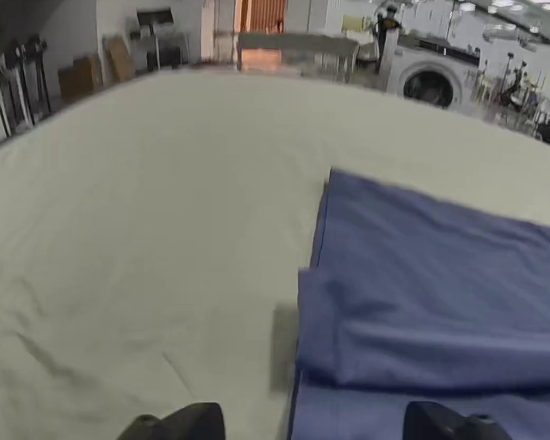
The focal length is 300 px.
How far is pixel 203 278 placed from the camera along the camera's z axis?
0.197m

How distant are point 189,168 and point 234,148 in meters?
0.075

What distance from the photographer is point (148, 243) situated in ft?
0.739

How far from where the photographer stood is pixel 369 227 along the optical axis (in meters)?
0.246

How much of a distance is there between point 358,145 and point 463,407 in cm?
37.0

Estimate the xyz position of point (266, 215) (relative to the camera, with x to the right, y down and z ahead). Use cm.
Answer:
(-0.8, -0.4, 25.8)

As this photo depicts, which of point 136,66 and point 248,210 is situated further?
point 136,66

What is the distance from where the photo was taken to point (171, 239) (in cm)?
23.0

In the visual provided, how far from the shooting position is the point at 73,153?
38.8cm

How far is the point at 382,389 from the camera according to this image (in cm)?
12.5

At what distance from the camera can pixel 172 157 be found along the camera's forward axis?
0.359 metres

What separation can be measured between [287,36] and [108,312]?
190.8 centimetres

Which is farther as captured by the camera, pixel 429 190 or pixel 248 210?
pixel 429 190

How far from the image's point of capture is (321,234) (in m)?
0.236

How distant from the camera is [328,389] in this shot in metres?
0.129

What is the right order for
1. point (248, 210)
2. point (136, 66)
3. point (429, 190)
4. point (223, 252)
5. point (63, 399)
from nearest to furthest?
point (63, 399) < point (223, 252) < point (248, 210) < point (429, 190) < point (136, 66)

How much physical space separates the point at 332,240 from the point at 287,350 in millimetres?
103

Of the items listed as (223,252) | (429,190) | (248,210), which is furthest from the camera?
(429,190)

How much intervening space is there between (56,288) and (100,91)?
5278mm

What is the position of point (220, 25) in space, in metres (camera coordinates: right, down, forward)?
(-1.332, -4.454, 5.938)

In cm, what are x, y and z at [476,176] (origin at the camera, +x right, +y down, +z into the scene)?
(29.4, -7.6, 37.7)

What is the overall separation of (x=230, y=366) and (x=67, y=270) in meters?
0.154
